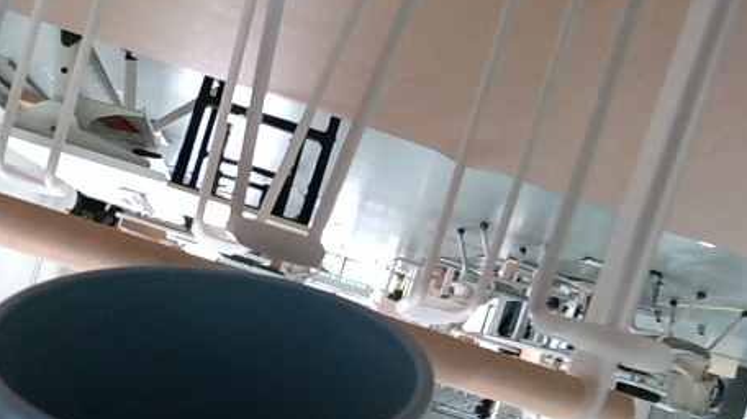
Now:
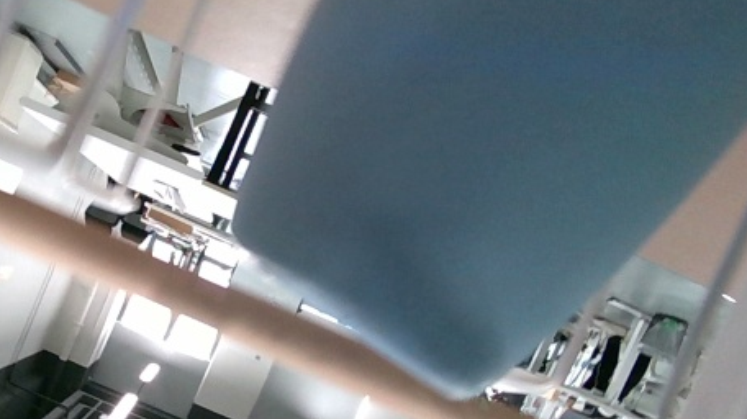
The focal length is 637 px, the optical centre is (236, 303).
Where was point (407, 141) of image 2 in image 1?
moved
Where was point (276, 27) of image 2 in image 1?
[205, 12]
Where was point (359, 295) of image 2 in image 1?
moved
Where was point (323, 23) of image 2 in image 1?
moved
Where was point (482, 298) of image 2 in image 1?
moved
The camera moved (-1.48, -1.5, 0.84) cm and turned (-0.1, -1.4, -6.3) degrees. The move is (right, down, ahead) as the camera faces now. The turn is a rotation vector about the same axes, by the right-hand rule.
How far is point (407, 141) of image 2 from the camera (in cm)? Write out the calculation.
Match in image 1: it moved, so can't triangulate
Depth ≈ 11.4 cm
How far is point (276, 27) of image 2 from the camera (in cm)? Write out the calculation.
Match in image 1: (205, 12)
Lens distortion: small
With the camera's turn undone = (205, 12) rotated by (0.1, 1.4, 6.3) degrees = (253, 10)
Shift in x = 253 − 276 = -23 px
Pixels from centre = 253 − 236 = 17 px
Depth = (focal length × move right − pixels from centre × move ahead) / shift = (637 × (-1.48) − 17 × 0.84) / (-23) = (-942.76 − 14.28) / (-23) = -957.04 / (-23) = 41.6 cm
